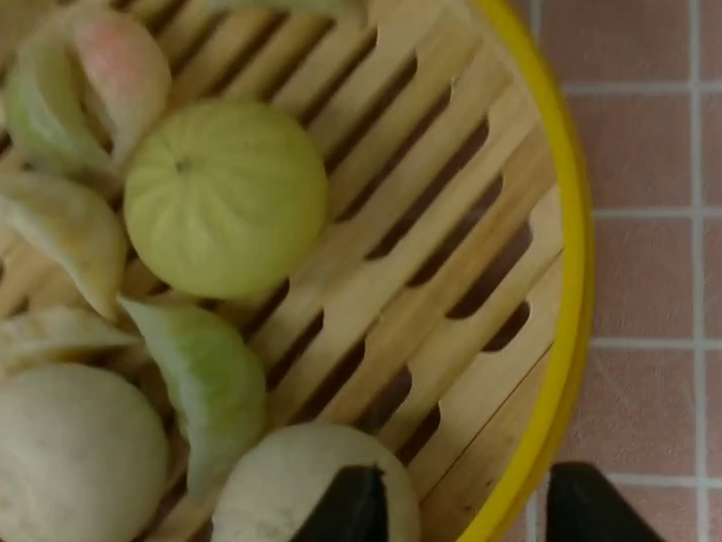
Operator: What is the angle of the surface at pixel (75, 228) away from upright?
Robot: 45 deg.
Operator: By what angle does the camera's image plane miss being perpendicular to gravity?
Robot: 15 deg.
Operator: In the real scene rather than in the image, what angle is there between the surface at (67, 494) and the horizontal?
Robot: 27 deg.
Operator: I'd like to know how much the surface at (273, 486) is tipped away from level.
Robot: 23 deg.
